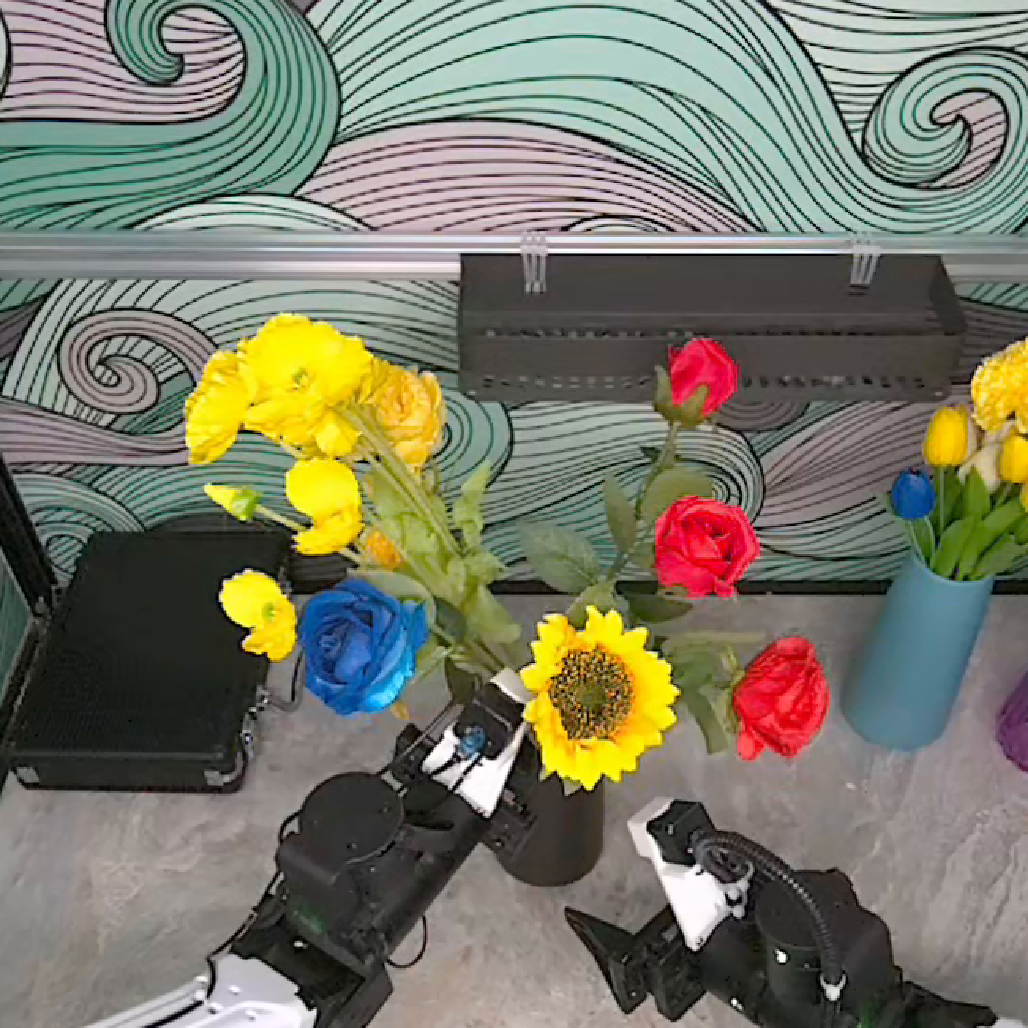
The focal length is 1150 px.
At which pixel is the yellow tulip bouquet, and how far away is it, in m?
(967, 509), 0.891 m
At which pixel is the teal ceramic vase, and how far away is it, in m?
(911, 670), 1.041 m
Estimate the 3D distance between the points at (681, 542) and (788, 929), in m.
0.220
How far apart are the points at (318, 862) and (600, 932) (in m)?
0.221
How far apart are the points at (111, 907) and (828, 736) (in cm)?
68.0
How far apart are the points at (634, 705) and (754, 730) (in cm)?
11.6
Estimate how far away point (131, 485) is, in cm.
118.2
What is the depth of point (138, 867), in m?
1.027
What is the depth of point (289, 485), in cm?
62.0
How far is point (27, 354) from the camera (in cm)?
106.6
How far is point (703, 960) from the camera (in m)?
0.723
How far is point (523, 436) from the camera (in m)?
1.137
